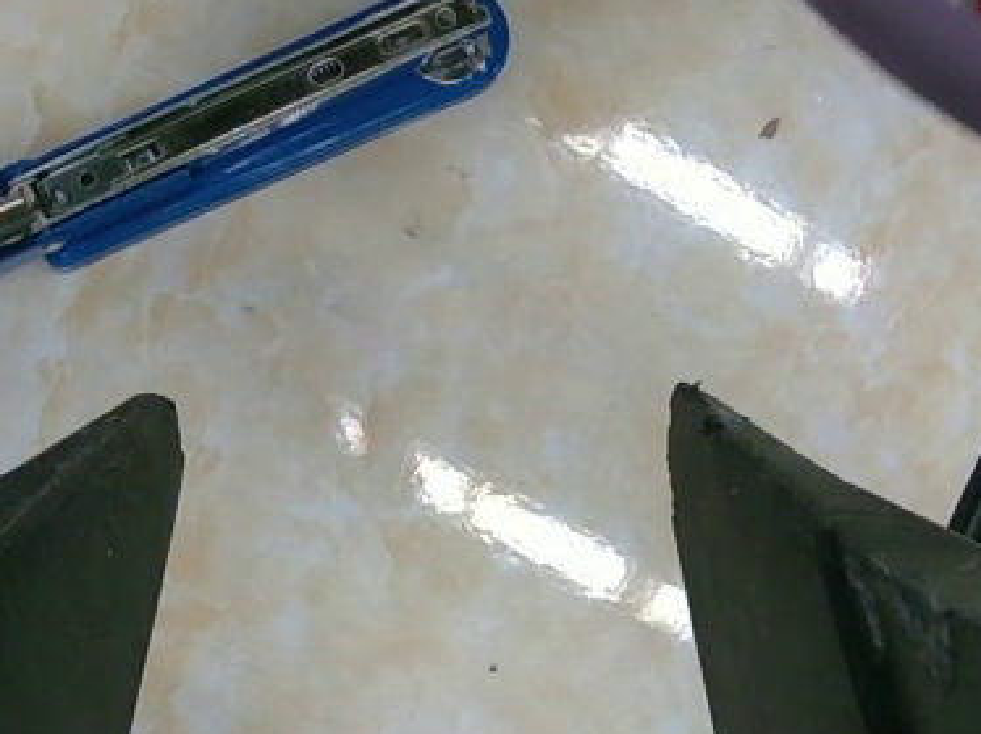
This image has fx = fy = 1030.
> Is the gripper going to be short of the blue stapler @ (431, 48) even after moving 12 in in the direction it points?
A) Yes
B) No
B
